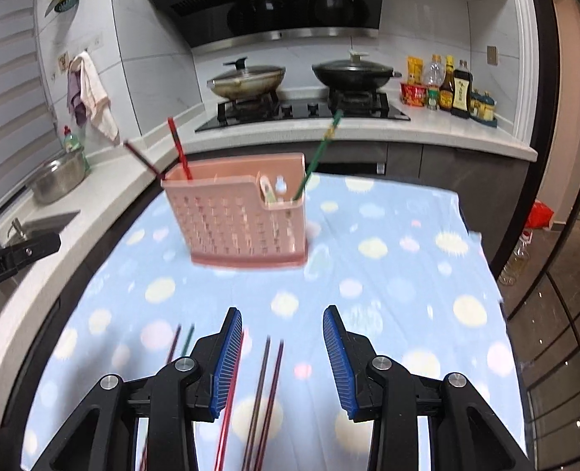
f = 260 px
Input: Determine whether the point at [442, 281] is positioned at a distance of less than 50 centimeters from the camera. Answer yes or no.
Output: Yes.
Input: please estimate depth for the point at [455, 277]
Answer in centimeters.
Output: Roughly 33 centimeters.
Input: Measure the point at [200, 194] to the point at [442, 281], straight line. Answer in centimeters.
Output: Roughly 35 centimeters.
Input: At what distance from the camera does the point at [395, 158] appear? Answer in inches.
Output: Roughly 30 inches.
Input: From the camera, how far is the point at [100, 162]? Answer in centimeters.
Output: Roughly 82 centimeters.
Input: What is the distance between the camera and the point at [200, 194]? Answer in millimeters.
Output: Roughly 310 millimeters.
